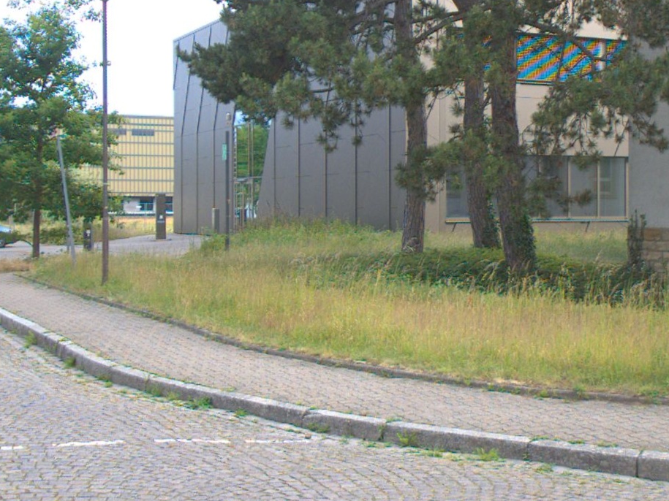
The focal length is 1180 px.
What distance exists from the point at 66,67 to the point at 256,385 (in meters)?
22.4

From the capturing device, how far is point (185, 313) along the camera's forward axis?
15.7 metres

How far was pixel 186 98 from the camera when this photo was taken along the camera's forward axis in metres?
61.4

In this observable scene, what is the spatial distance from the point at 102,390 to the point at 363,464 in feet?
14.2

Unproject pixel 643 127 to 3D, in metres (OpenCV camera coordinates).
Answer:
(5.89, -2.24, 22.23)

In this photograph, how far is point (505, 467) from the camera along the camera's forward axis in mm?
7817

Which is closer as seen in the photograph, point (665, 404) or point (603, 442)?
point (603, 442)

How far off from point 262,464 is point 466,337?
4.30 m

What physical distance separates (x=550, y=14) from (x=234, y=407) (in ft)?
40.2

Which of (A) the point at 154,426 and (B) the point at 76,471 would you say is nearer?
(B) the point at 76,471

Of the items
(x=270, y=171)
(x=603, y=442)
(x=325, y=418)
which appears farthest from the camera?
(x=270, y=171)

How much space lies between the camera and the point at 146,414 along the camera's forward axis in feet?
31.7

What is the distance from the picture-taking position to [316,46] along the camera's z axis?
21.2 metres

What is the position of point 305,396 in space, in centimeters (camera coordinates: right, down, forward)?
(-25, 121, 1027)

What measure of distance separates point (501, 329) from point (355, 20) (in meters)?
16.3

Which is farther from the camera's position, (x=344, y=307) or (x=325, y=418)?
(x=344, y=307)

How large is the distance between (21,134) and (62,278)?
833 cm

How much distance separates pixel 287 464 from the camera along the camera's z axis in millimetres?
7748

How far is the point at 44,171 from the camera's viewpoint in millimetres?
30207

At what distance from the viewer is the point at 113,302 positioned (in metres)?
18.8

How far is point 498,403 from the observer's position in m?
9.67

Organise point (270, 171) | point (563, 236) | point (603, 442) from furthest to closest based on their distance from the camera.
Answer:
point (270, 171) → point (563, 236) → point (603, 442)

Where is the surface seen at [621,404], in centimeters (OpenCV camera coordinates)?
(232, 119, 947)
